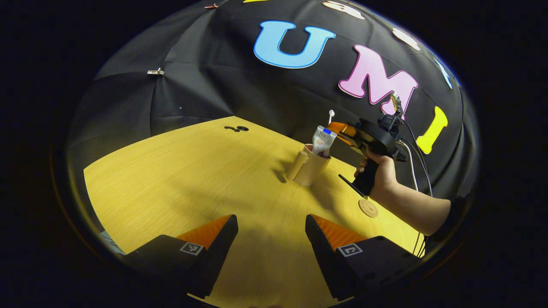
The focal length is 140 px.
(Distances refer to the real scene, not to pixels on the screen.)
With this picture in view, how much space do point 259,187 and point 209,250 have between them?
222mm

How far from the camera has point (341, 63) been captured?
36.4 centimetres

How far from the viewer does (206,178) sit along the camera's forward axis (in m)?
0.258

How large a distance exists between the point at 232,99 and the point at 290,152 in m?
0.430

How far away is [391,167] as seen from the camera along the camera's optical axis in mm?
173

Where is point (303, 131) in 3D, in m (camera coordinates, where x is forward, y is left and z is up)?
(0.615, -0.138, 0.135)

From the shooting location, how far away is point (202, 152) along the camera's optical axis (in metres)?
0.329

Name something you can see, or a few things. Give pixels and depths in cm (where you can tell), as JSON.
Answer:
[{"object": "toothpaste", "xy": [323, 139], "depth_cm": 30.3}, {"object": "yellow wooden desktop", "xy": [184, 179], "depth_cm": 22.8}, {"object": "toothbrush", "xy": [331, 115]}, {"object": "round coaster", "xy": [368, 208], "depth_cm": 32.2}, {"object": "tan cup", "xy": [311, 164], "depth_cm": 31.6}]

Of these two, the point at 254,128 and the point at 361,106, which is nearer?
the point at 361,106

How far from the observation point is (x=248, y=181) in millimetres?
297

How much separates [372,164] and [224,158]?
346 millimetres

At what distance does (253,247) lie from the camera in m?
0.159

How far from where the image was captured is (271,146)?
505mm

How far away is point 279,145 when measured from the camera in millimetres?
534

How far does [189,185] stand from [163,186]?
0.057 meters

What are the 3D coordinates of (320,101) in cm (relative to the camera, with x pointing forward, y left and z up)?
(49.9, -19.1, 26.0)

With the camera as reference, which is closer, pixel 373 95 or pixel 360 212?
pixel 360 212

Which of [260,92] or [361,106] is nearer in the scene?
[361,106]
